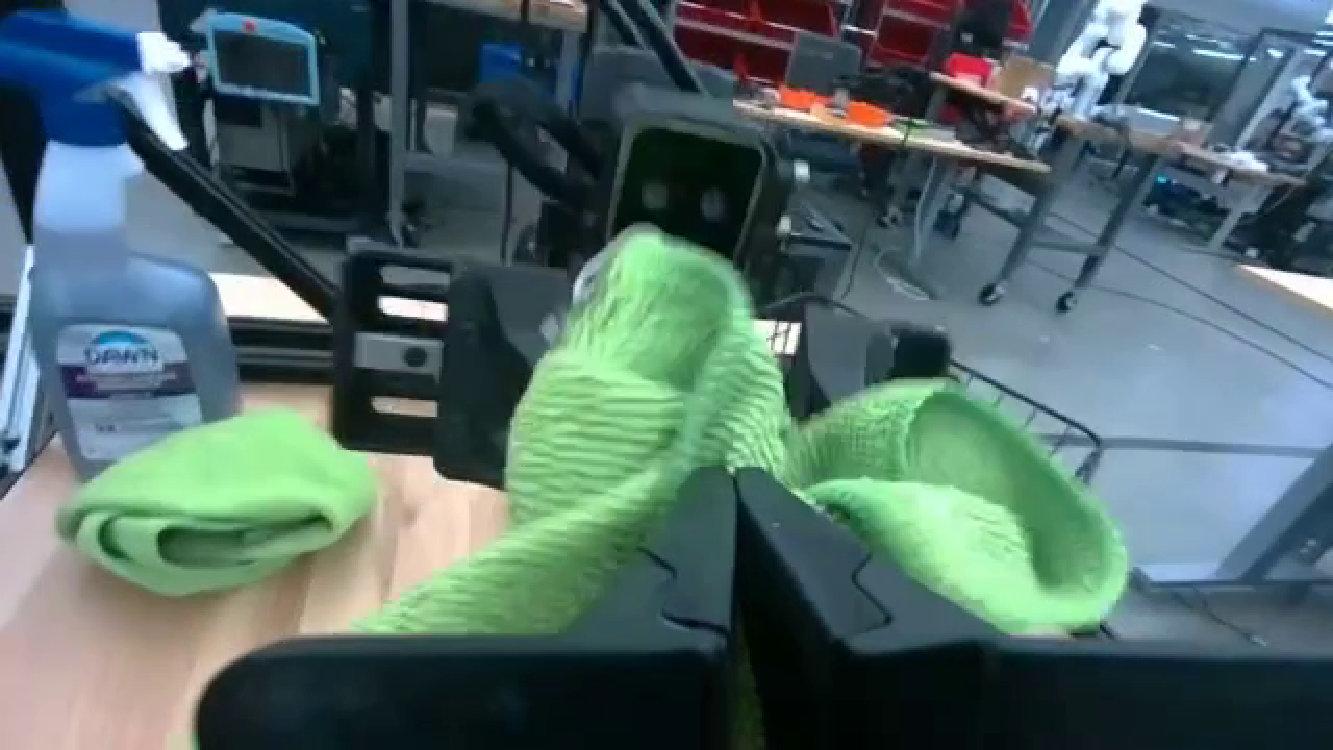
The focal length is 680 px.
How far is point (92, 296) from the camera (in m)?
0.375
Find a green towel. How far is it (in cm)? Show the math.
Location: (238, 496)
Edge pixels: (181, 432), (255, 580)
Size in the image = √((255 − 181)² + (580 − 432)²) = 165 px
Actual size ≈ 9.8 cm
Distance from the camera = focal length × actual size / size in the image = 680 × 9.8 / 165 = 40.4 cm
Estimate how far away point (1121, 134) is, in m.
3.020
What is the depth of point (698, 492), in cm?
9.4
